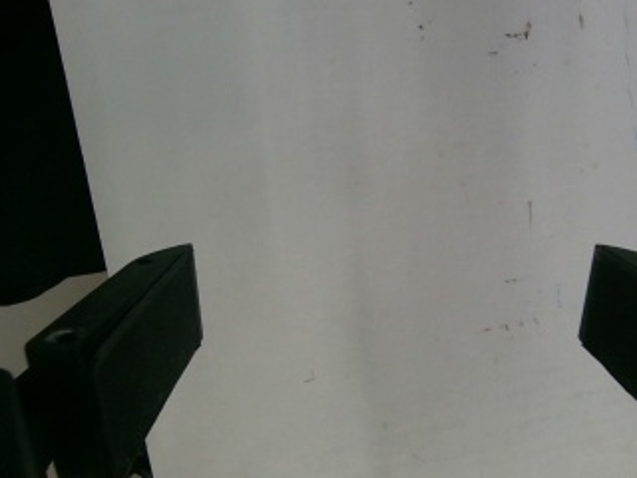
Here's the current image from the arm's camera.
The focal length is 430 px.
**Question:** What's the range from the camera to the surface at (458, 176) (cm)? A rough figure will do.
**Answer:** 23 centimetres

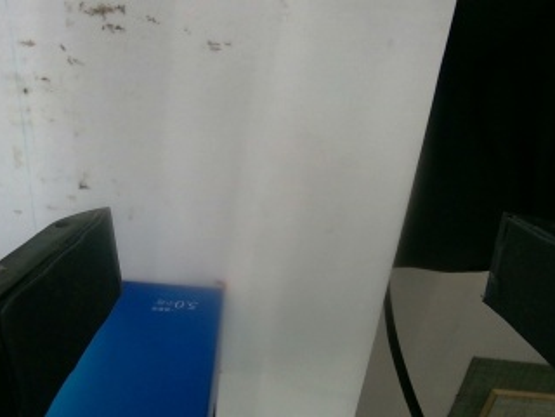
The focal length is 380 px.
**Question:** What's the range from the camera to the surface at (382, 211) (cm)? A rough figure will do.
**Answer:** 31 centimetres

